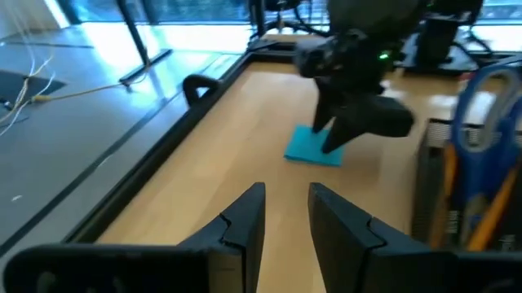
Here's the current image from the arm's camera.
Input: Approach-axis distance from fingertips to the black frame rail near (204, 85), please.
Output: 40.8 cm
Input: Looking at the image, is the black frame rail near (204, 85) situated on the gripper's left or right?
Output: left
